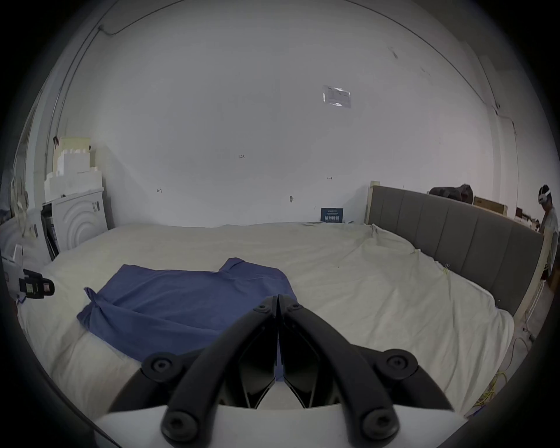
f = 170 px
**Question:** Guess how far the spot at [192, 273] is from the lens. (Unit: cm) Digits only.
**Answer:** 49.9

**Question:** Is the spot at [260, 218] nearer than 190 cm to the camera or not?
**Answer:** yes

**Question:** Checking: how far is the spot at [207, 230] from my camera right now? (Unit: cm) Digits only.
**Answer:** 96.9

**Question:** I want to know how far the spot at [152, 204] is from the camera. (Unit: cm) Digits only.
**Answer:** 102.5

**Question:** Does the spot at [186, 126] lie farther from the camera than the spot at [411, 154]?
**Answer:** no

**Question:** What is the distance between the camera and the spot at [381, 117]? (Unit: cm) Digits only.
**Answer:** 100.3

